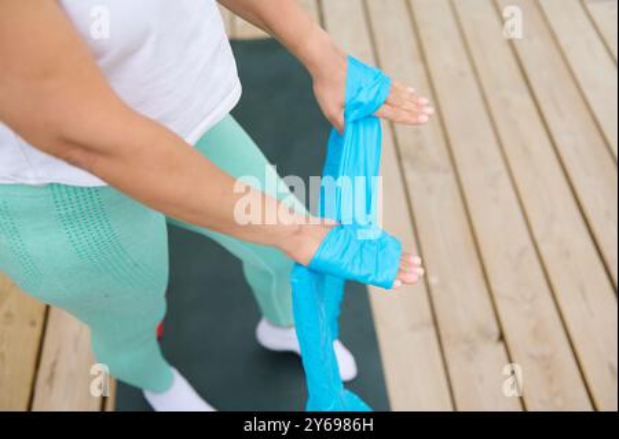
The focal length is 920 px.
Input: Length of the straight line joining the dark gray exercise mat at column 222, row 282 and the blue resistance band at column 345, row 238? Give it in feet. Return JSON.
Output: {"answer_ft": 2.7}
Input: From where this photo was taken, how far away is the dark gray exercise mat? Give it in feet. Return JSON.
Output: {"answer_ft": 7.4}
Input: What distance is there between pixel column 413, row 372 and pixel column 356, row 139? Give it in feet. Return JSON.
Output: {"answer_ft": 2.3}
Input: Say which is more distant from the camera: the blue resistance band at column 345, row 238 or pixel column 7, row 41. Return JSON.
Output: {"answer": "blue resistance band at column 345, row 238"}
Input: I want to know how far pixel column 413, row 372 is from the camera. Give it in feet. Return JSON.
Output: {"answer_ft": 6.9}
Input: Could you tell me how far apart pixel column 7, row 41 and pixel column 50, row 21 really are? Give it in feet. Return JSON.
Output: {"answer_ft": 0.2}
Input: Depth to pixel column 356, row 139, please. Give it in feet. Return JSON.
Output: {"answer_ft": 5.3}
